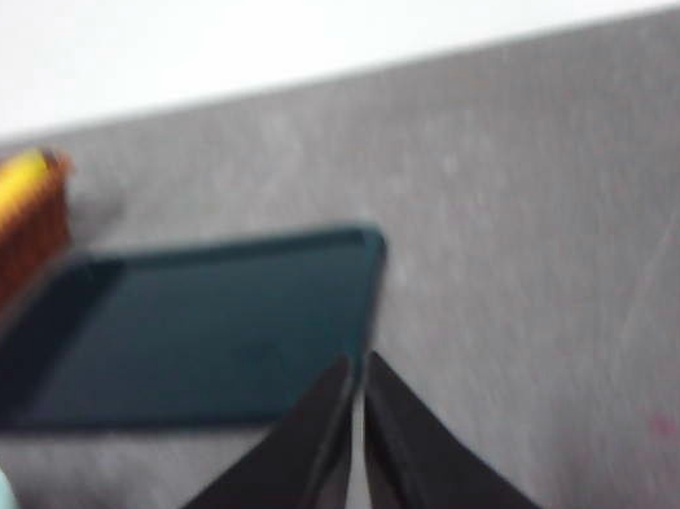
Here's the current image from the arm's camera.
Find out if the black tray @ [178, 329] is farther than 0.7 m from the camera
Nope.
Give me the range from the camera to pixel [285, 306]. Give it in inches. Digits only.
14.3
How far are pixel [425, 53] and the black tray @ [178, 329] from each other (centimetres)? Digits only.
46.0
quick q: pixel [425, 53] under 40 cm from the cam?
Nope.
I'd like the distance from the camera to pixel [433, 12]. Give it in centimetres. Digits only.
64.7
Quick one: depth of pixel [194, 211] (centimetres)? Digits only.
51.2
